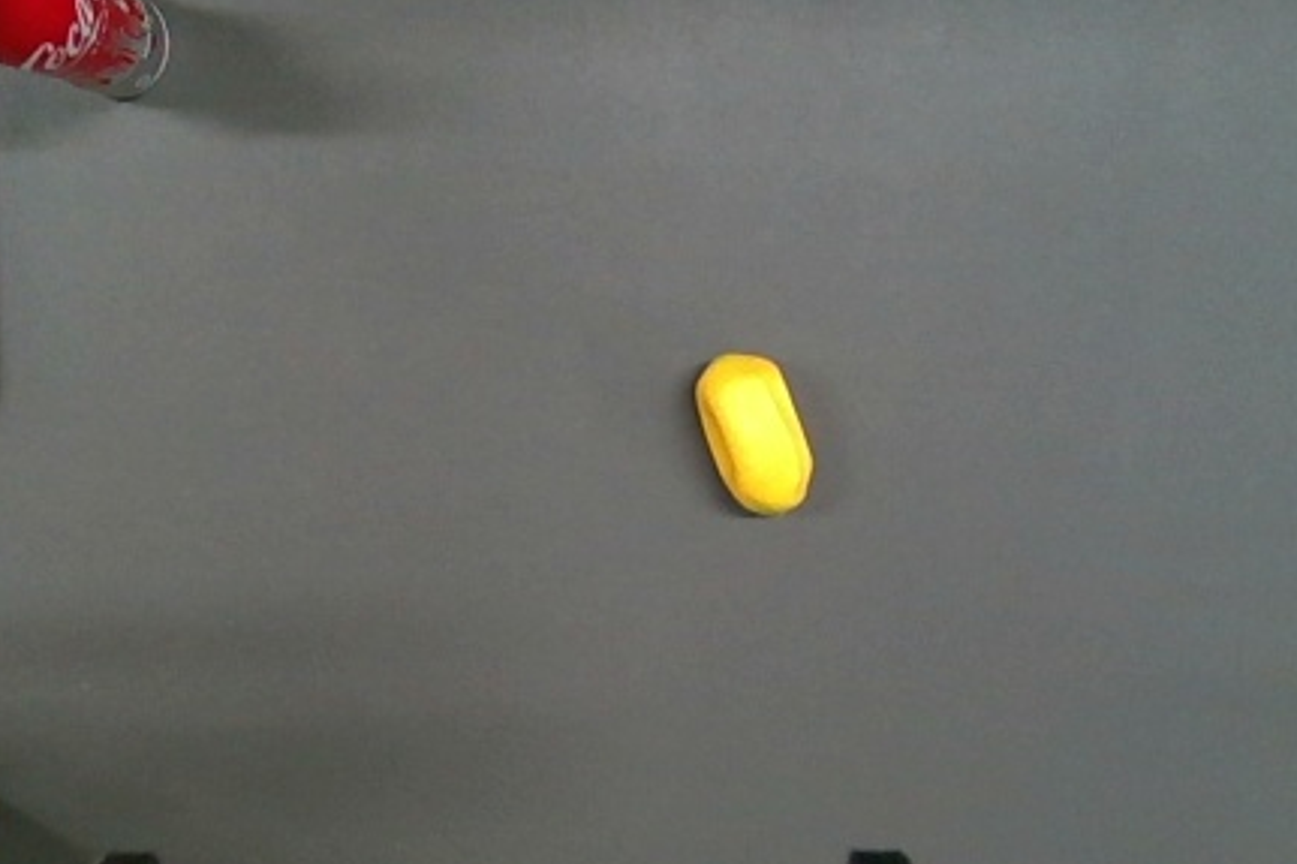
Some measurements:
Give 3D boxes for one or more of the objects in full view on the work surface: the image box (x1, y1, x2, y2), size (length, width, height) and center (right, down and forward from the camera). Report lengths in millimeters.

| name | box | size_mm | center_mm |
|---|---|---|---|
| yellow object | [695, 352, 813, 515] | [77, 43, 47] | [50, 0, 576] |

